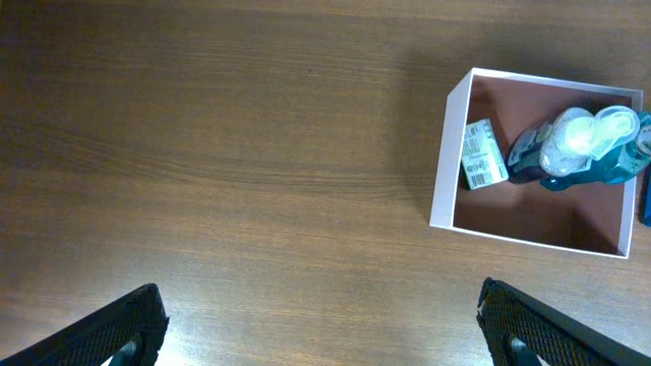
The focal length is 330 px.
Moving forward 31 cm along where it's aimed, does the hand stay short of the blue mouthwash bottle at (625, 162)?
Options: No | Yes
No
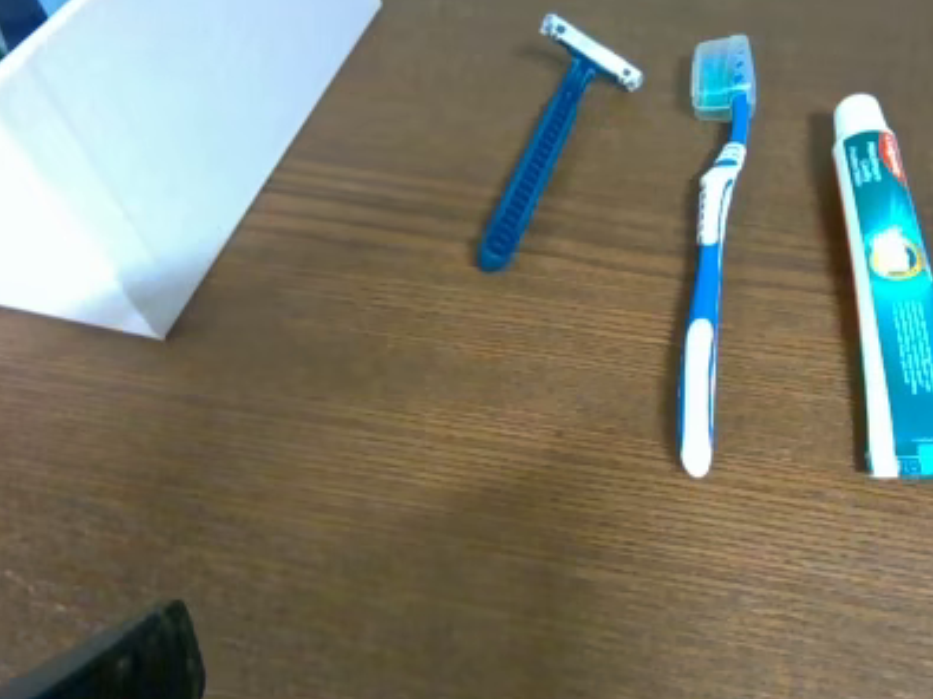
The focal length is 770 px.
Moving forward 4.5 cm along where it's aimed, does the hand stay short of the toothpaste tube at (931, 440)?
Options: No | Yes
Yes
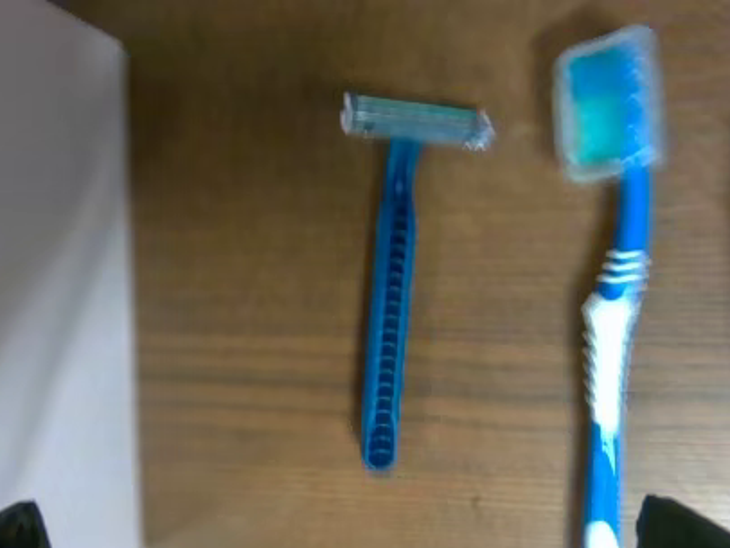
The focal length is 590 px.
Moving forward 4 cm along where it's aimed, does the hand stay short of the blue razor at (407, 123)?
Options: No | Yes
Yes
